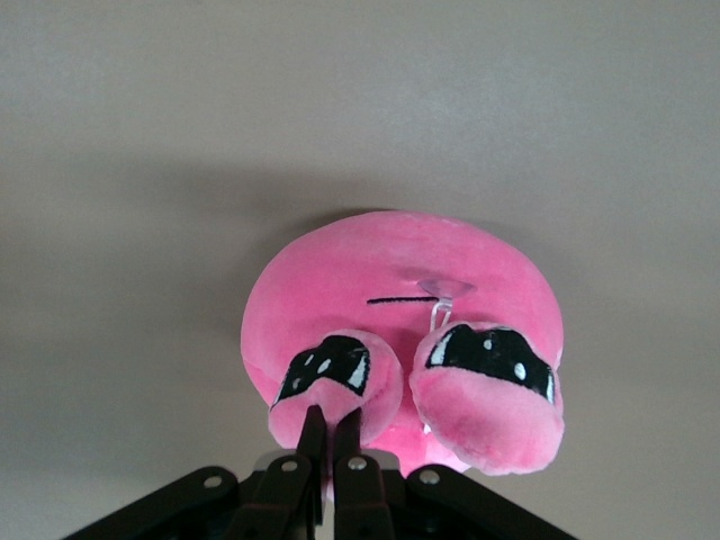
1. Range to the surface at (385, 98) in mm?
Estimated at 290 mm.
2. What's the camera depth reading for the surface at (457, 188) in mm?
Maybe 305 mm.
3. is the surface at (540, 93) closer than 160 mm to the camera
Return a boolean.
False
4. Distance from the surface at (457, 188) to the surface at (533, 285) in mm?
My estimate is 101 mm.
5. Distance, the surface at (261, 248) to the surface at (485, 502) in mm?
approx 253 mm
